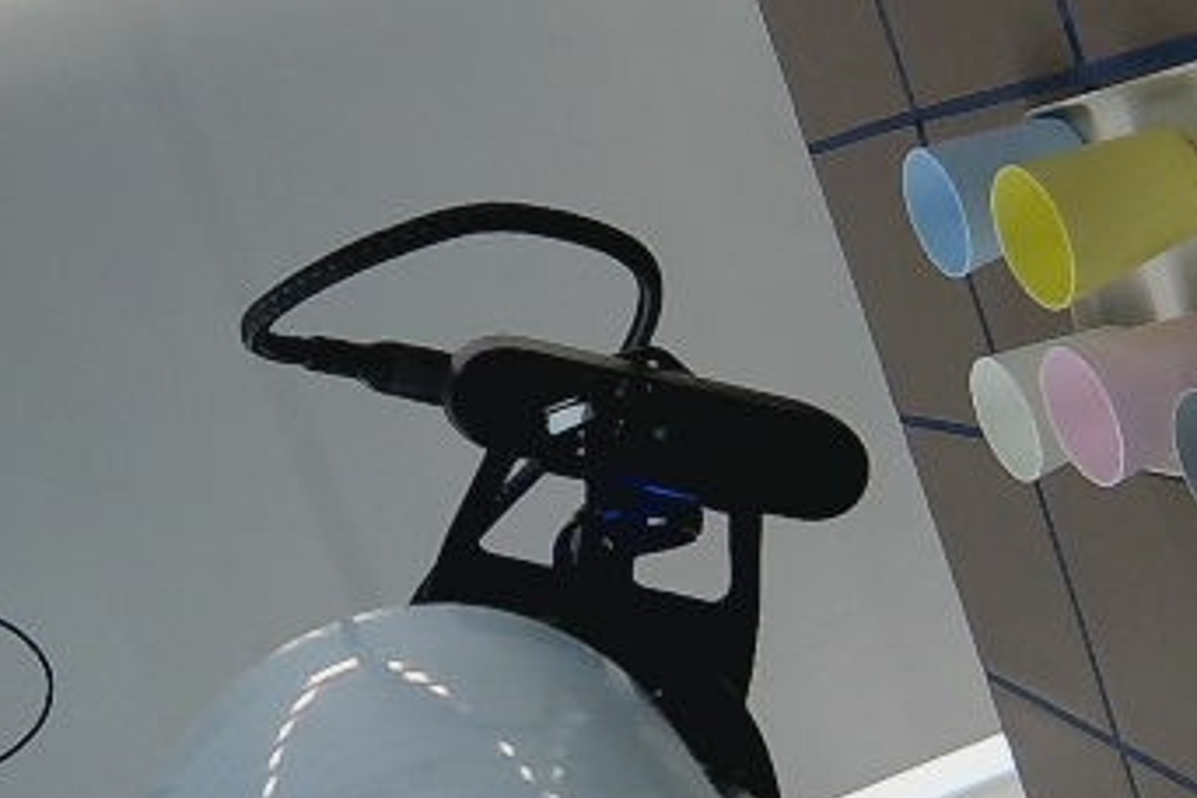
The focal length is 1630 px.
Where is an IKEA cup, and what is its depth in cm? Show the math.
Pixel: (1079, 215)
Opposite edges: (1074, 149), (1134, 268)
Size in the image = √((1134 - 1074)² + (268 - 149)²) = 133 px
Real size ≈ 6.5 cm
Distance = focal length · real size / size in the image = 1630 · 6.5 / 133 = 79.7 cm
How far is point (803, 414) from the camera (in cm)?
34.3
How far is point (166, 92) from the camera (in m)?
2.376
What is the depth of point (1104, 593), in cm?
109.8
